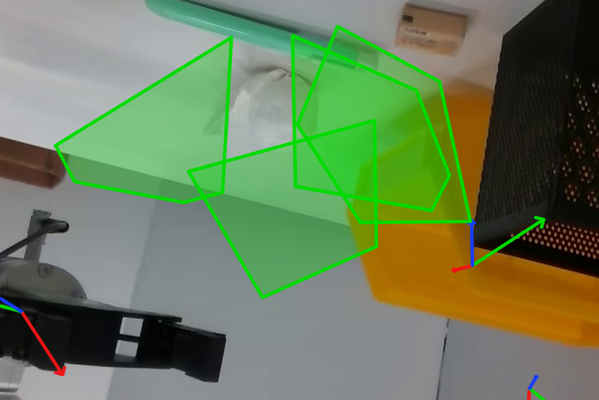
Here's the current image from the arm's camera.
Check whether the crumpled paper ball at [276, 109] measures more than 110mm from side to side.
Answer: no
